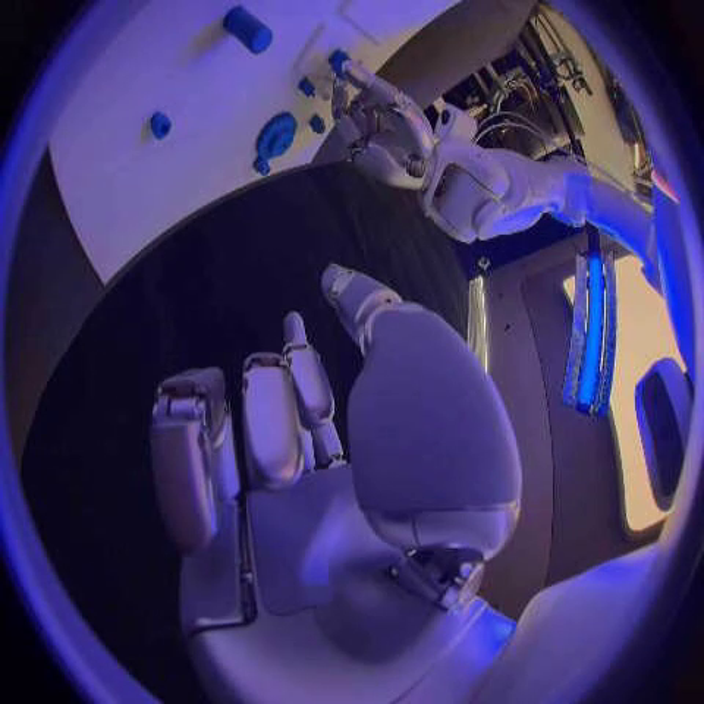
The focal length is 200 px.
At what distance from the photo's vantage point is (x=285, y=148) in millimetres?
209

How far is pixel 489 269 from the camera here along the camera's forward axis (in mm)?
2107

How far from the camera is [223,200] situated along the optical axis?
0.22m

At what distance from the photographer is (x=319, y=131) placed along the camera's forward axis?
227mm

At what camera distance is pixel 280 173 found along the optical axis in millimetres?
295

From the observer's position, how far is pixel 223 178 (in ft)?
0.61

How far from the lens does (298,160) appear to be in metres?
0.30

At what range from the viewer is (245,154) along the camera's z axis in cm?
18.4
